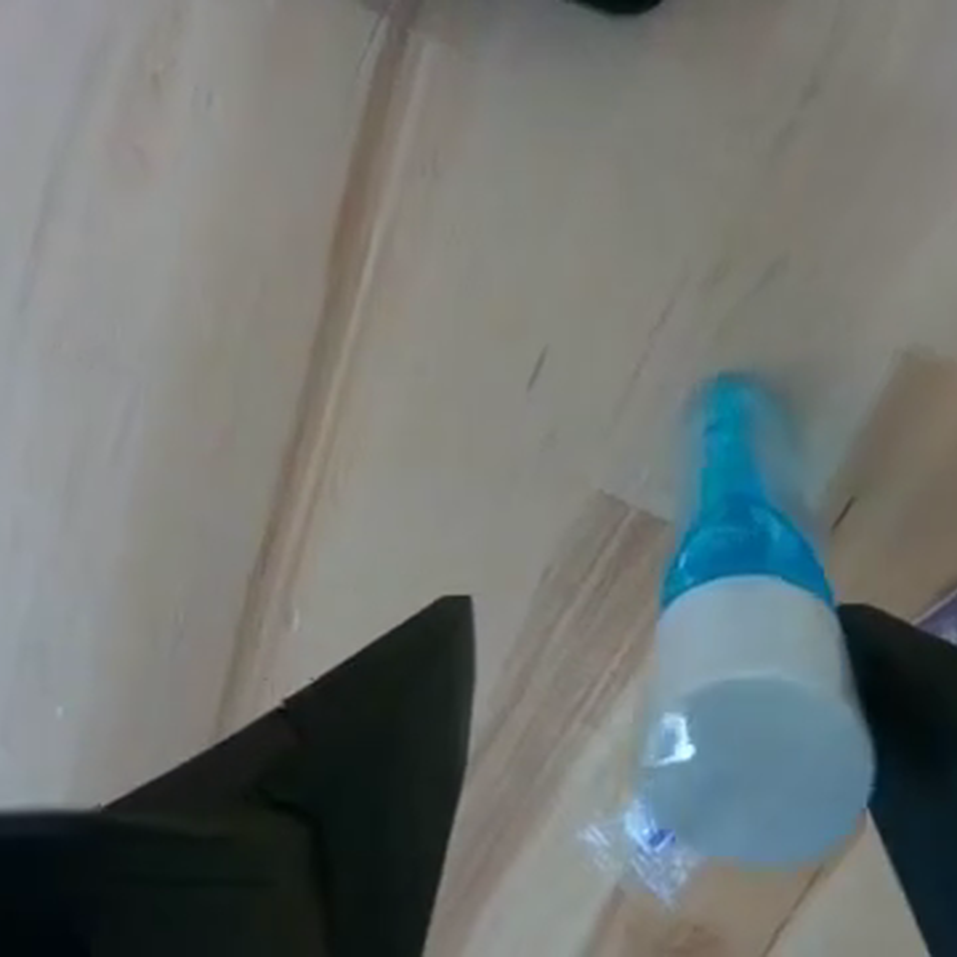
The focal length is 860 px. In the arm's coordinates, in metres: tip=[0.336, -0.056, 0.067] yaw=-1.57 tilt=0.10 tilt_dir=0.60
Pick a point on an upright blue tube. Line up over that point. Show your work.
Upright blue tube: pixel (743, 639)
Where the gripper would land: (655, 637)
Gap right in the picture ≈ 0.007 m
Gap up in the picture ≈ 0.011 m
Picture right, in the arm's axes = (cos(yaw), sin(yaw)) = (cos(-1.57), sin(-1.57)) = (0.001, -1.000)
Picture up, in the arm's axes = (-sin(yaw), cos(yaw)) = (1.000, 0.001)
Move = gap right × picture right + gap up × picture up = 0.007 × (0.001, -1.000) + 0.011 × (1.000, 0.001) = (0.011, -0.007) m
Goal = tip + move = (0.336, -0.056) + (0.011, -0.007) = (0.347, -0.063) m
Length of the move = √(0.011² + (-0.007)²) = 0.013 m
Lined up before moving (within 0.02 m)? 0.013 < 0.02, so yes
